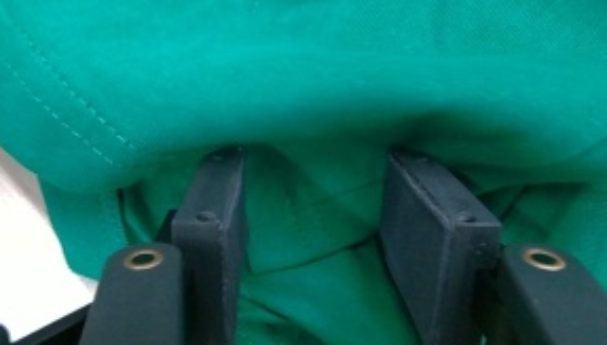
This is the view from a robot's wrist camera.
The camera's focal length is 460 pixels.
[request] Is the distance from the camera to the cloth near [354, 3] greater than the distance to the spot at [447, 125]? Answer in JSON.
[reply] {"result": true}
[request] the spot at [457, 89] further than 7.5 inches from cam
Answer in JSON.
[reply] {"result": false}
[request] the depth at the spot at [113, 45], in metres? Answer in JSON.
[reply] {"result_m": 0.100}
